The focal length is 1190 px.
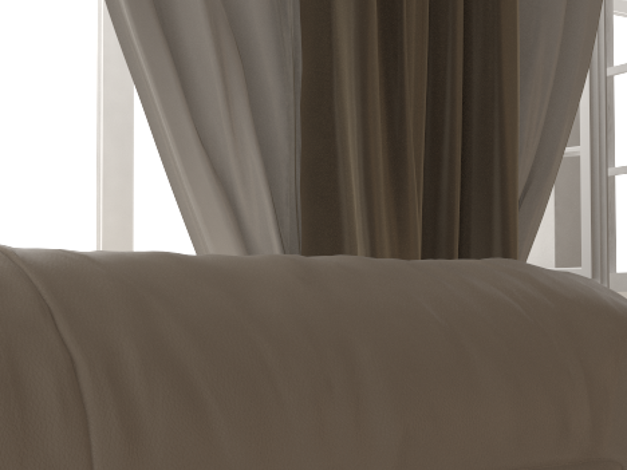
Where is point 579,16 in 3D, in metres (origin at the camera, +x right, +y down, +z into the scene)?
(0.54, -0.45, 2.51)

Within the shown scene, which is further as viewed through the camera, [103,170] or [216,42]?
[103,170]

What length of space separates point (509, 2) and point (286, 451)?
4.54 ft

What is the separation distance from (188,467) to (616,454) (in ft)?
1.81

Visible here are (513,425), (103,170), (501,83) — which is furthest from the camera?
(103,170)

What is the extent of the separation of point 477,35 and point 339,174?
1.41 feet

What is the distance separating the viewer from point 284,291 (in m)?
1.18

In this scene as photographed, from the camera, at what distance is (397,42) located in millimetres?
2051

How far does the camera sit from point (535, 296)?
139 cm

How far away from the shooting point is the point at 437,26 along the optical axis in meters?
2.19

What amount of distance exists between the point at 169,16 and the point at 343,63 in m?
0.30

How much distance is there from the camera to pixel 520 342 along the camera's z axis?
1292 millimetres

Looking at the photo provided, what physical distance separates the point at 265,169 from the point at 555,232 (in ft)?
3.73

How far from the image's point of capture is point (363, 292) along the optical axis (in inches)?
48.7

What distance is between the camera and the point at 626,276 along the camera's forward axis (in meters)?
3.21

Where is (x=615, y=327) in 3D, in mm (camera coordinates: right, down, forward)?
(343, 106, 1396)

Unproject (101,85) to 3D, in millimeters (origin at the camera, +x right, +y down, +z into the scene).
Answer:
(-496, -351, 2750)

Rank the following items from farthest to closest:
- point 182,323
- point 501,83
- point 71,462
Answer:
point 501,83 → point 182,323 → point 71,462

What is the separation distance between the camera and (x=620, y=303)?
1.48 m

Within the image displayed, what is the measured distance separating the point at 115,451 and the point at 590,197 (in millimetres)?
2023

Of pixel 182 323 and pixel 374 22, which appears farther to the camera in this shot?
pixel 374 22

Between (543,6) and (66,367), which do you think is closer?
(66,367)

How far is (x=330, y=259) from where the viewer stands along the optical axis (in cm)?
135
